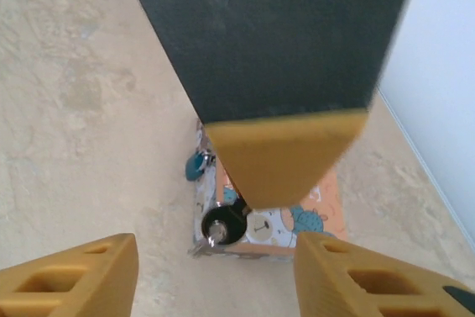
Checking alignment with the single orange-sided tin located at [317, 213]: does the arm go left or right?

Right

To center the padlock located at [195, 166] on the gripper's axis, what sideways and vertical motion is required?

Left 2.1 centimetres, then down 11.0 centimetres

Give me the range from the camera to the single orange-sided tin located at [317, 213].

Approx. 30.7 centimetres

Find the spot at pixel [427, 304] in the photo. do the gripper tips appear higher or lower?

Higher

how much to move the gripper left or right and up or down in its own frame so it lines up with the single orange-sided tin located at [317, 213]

Right 9.4 centimetres, then down 13.6 centimetres

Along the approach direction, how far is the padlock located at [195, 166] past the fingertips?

Approx. 21.2 centimetres

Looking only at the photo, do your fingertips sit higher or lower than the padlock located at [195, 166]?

Lower

